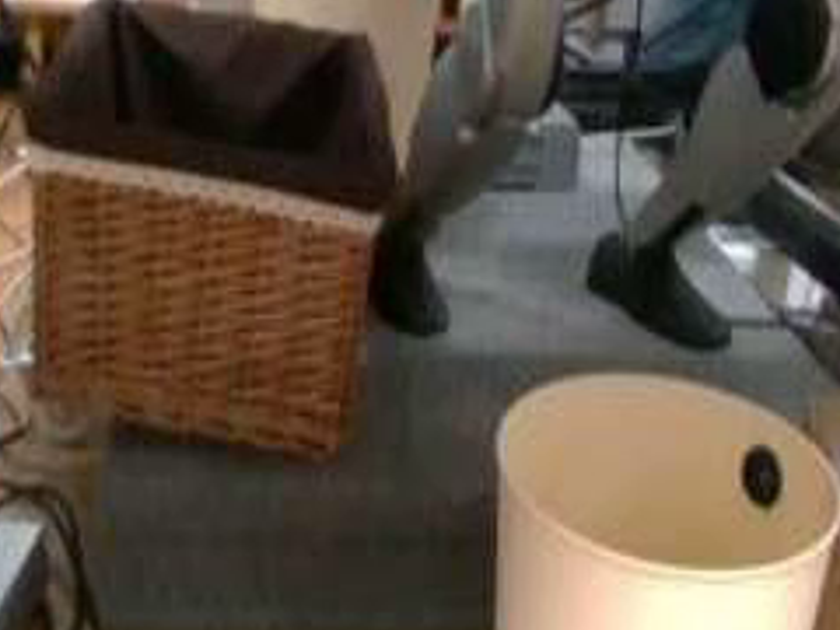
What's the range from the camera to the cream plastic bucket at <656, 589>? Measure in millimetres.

In camera coordinates, the cream plastic bucket at <656, 589> has a depth of 666 mm.

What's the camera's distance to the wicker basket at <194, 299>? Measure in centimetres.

Along the camera's viewing axis, the wicker basket at <194, 299> is 101.5 cm out.

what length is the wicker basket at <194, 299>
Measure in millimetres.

A ruler laid along the wicker basket at <194, 299> would read about 295 mm.

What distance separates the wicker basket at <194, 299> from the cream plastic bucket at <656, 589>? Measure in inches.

The straight-line distance between the wicker basket at <194, 299> and the cream plastic bucket at <656, 589> is 19.4 in.

